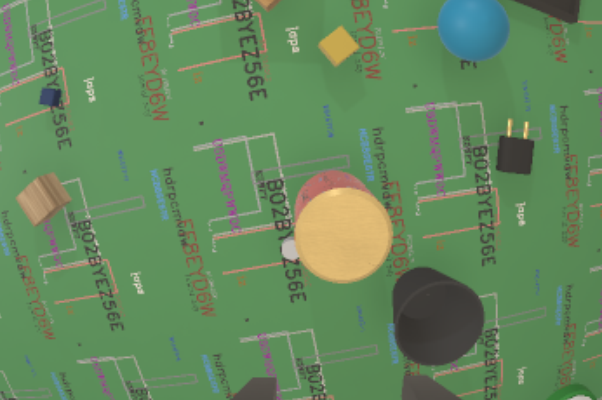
**From where the fingers are now, what move reaches the cube at pixel (x=42, y=199)? Give all three directions. Report lengths in meters. Just the number. Positive means right and up and forward.**
[-0.264, 0.011, 0.293]

**From where the fingers are now, what move reaches the charger? Give all three directions. Report lengths in meters. Just the number. Positive means right and up and forward.**
[0.198, 0.050, 0.310]

**From where the fingers are now, what move reaches the ball? Give all three directions. Report lengths in meters. Just the number. Positive means right and up and forward.**
[0.134, 0.157, 0.264]

**In a straight line, how far is the spot at pixel (x=333, y=166) from the fingertips? Report lengths in meters. Just the number.**
0.333

**Does the cup lie on the left-hand or right-hand side of the gripper?**
right

